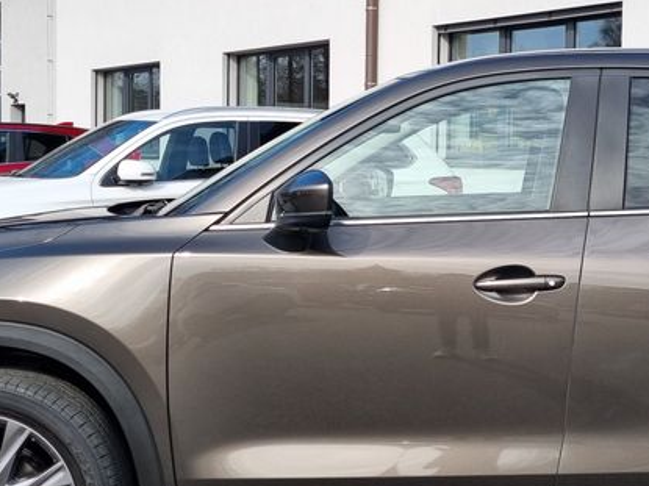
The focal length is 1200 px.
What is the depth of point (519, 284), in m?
3.172
